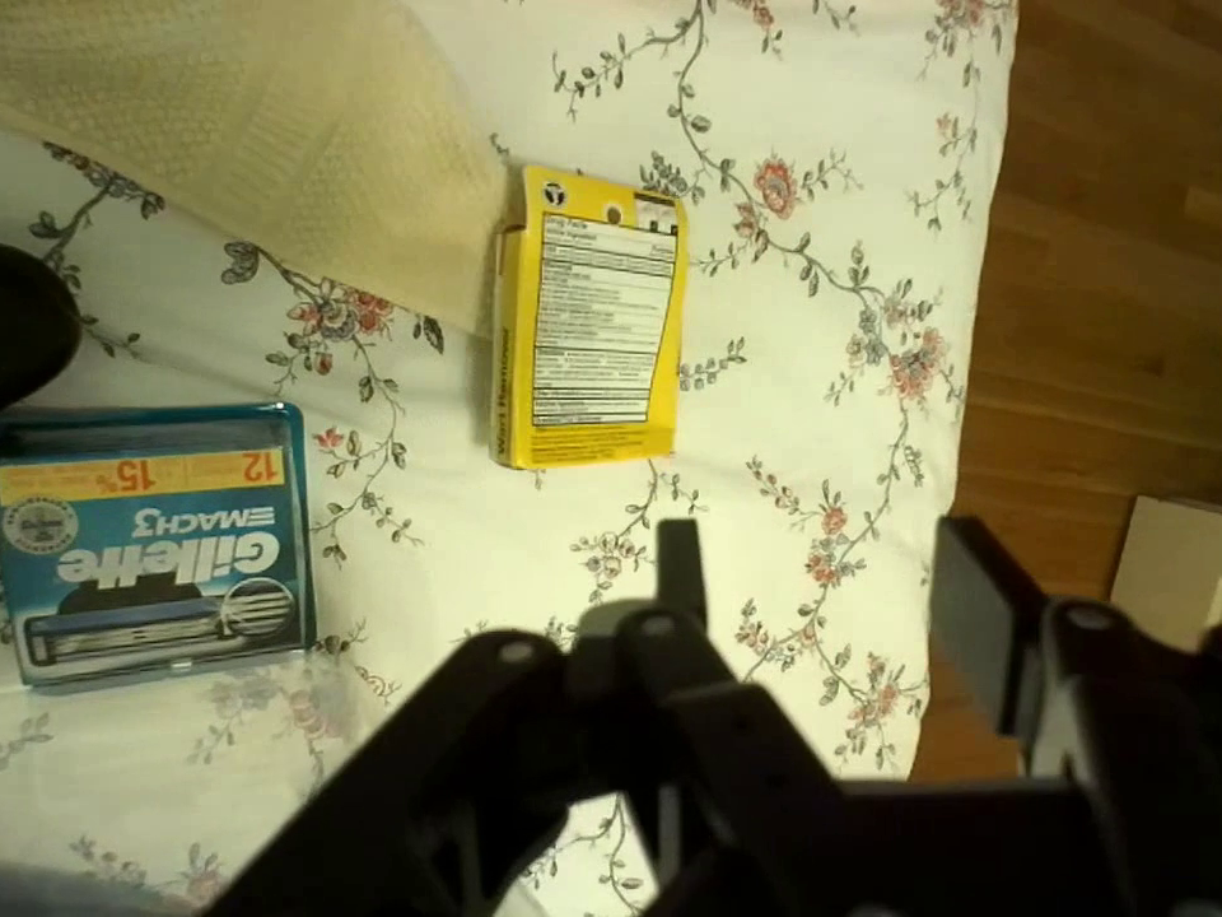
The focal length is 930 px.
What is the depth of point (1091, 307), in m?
1.621
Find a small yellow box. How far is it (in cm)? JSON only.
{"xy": [595, 256], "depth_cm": 38.0}
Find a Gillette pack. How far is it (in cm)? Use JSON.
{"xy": [148, 498], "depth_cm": 31.9}
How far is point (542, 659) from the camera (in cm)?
12.0
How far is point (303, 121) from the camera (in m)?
0.311
